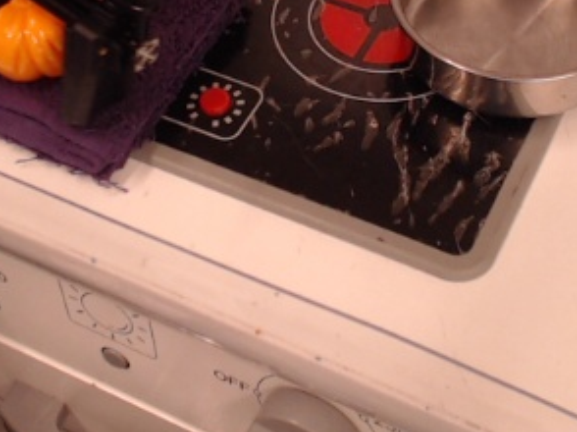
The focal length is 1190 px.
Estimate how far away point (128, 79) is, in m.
0.43
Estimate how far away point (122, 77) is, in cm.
43.1
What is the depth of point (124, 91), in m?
0.43
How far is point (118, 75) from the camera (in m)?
0.43
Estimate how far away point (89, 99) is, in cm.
41.1
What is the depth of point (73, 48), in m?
0.40
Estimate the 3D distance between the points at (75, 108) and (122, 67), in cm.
2.3
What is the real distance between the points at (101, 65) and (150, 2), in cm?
3.2
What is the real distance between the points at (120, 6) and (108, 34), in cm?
1.0
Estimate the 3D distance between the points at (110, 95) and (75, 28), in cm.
4.4
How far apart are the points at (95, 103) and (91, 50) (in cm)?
2.7
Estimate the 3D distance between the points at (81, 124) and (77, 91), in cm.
1.6
